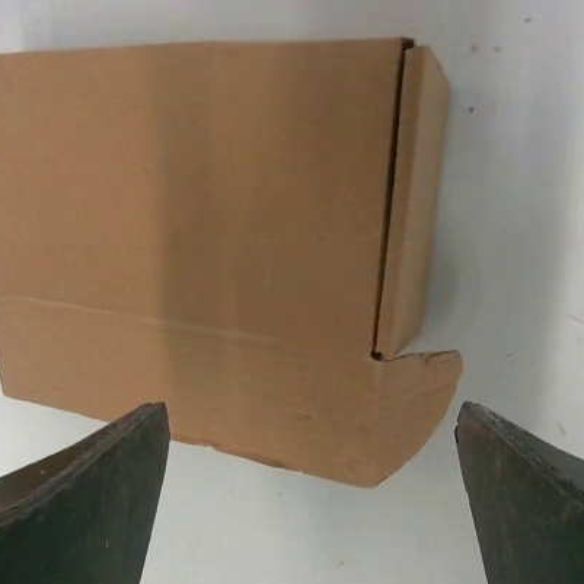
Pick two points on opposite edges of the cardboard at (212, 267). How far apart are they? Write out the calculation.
Physical size ~ 14.1 cm
Edges: (202, 44), (221, 448)
Size in the image = sqrt((221 - 202)**2 + (448 - 44)**2) = 404 px
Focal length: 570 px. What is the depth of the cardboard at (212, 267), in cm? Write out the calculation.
Distance = focal length * physical size / size in the image = 570 * 14.1 / 404 = 19.9 cm
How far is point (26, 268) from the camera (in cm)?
23.3
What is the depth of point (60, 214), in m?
0.220
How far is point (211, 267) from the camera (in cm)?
20.0
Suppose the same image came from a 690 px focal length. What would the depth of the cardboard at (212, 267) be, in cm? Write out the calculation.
Distance = focal length * physical size / size in the image = 690 * 14.1 / 404 = 24.1 cm
